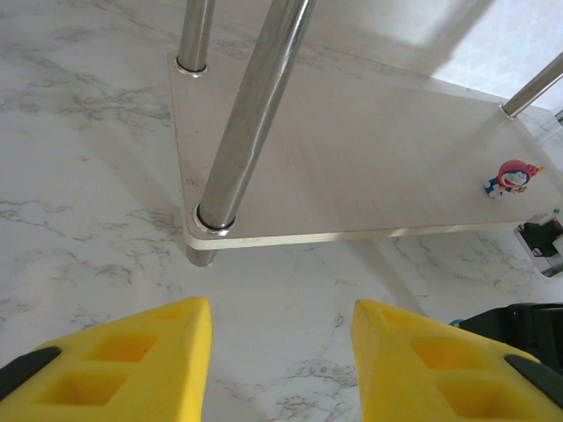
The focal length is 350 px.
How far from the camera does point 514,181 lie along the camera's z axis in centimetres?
35.2

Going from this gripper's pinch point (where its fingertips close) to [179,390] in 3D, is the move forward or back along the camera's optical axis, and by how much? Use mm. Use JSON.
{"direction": "back", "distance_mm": 26}

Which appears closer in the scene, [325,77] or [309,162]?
[309,162]

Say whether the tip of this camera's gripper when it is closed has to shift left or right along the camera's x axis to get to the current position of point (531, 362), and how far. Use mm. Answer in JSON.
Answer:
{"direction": "right", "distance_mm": 45}

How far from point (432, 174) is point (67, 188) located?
34.3cm

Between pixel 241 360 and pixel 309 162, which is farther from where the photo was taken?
pixel 309 162

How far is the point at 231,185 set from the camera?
19.8 cm

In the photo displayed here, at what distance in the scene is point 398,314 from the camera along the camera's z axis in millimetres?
81

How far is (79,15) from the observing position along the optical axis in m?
0.394

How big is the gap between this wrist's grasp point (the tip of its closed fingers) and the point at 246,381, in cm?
18.7

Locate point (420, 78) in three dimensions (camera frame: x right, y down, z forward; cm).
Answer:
(24.8, -23.2, 60.7)

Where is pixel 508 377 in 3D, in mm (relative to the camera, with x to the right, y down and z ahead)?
(38, 28, 57)

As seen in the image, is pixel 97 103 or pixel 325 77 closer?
pixel 97 103

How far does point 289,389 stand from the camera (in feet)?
0.854

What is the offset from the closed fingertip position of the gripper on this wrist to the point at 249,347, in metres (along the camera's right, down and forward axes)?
(-0.025, 0.078, 0.171)

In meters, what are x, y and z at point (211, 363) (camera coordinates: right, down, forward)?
(-0.050, 0.113, 0.251)

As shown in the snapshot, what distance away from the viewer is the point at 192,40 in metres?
0.286

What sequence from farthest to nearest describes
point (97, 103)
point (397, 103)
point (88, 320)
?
point (397, 103), point (97, 103), point (88, 320)

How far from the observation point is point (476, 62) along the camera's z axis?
2.004 ft

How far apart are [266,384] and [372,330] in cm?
21.1

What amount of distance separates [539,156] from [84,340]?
1.867ft

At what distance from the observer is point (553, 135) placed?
0.688m

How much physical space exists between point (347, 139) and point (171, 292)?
213 millimetres

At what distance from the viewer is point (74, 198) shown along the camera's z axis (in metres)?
0.280

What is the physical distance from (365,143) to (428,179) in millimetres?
75

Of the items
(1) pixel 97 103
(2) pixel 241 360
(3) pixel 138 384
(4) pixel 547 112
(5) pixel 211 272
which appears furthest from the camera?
(4) pixel 547 112

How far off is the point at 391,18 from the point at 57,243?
531mm
